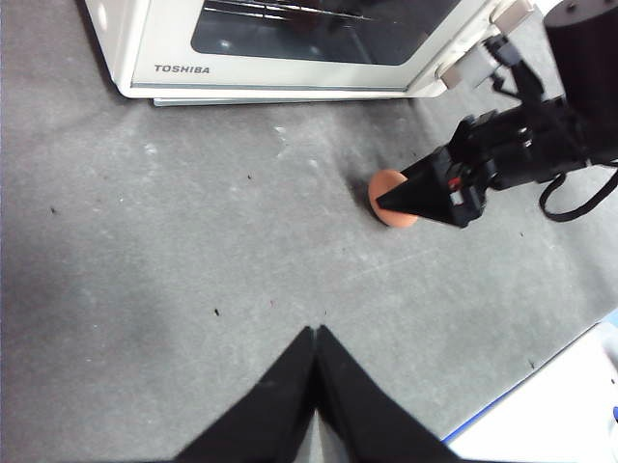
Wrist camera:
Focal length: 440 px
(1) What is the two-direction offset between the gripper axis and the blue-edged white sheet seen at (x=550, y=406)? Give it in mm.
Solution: 223 mm to the right and 233 mm down
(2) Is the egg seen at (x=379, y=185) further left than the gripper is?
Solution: No
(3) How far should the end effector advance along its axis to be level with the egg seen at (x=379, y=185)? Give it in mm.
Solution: 297 mm
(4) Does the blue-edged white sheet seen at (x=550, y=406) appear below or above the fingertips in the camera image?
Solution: Below
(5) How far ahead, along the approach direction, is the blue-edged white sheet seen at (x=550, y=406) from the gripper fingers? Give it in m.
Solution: 0.231 m
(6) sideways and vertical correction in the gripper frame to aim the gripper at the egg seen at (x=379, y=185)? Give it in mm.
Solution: 58 mm to the right and 32 mm down
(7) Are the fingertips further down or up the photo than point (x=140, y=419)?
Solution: Up
